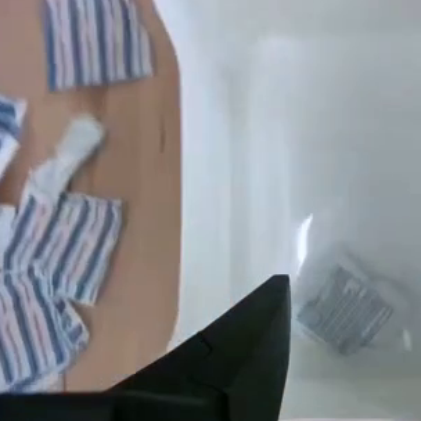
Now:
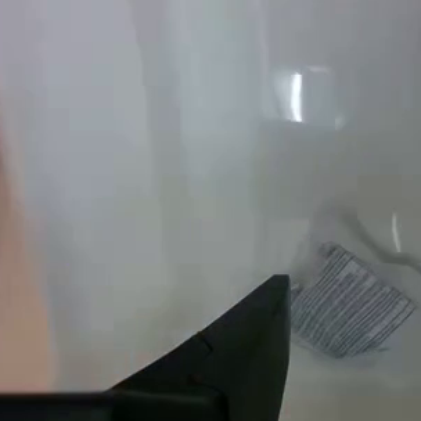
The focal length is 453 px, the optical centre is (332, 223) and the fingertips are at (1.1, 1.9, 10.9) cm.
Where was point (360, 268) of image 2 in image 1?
[355, 284]
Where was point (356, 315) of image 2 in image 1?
[355, 318]
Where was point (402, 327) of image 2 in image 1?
[383, 327]
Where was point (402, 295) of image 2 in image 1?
[383, 303]
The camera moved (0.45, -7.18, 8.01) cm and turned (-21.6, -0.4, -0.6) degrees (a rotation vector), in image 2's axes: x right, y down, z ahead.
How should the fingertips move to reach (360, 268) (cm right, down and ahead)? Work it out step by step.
In image 1: (355, 284)
Lens distortion: small
Without the rotation = (355, 284) rotated by (21.6, 0.4, 0.6) degrees = (359, 111)
Parallax in y = 111 - 268 = -157 px
Pixels from centre = 111 - 223 = -112 px
Depth = (focal length × move down - pixels from centre × move ahead) / parallax = (453 × (-7.18) - (-112) × 8.01) / (-157) = (-3252.54 - (-897.12)) / (-157) = -2355.42 / (-157) = 15.0 cm
Right of the camera = (x - centre x) × depth / focal length = (360 - 332) × 15.0 / 453 = 0.9 cm
Down from the camera = (y - centre y) × depth / focal length = (268 - 223) × 15.0 / 453 = 1.5 cm
Offset = (right, down, depth) - fingertips = (0.9, 1.5, 15.0) - (1.1, 1.9, 10.9) = (-0.2, -0.4, 4.1) cm
Would closing now pinch that exact spot? no
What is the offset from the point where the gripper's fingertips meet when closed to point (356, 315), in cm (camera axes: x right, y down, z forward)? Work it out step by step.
In image 1: (355, 318)
Lens distortion: small
Without the rotation = (355, 318) rotated by (21.6, 0.4, 0.6) degrees = (358, 145)
Parallax in y = 145 - 315 = -170 px
Pixels from centre = 145 - 223 = -78 px
Depth = (focal length × move down - pixels from centre × move ahead) / parallax = (453 × (-7.18) - (-78) × 8.01) / (-170) = (-3252.54 - (-624.78)) / (-170) = -2627.76 / (-170) = 15.5 cm
Right of the camera = (x - centre x) × depth / focal length = (356 - 332) × 15.5 / 453 = 0.8 cm
Down from the camera = (y - centre y) × depth / focal length = (315 - 223) × 15.5 / 453 = 3.1 cm
Offset = (right, down, depth) - fingertips = (0.8, 3.1, 15.5) - (1.1, 1.9, 10.9) = (-0.3, 1.2, 4.6) cm
Would closing now pinch that exact spot? no
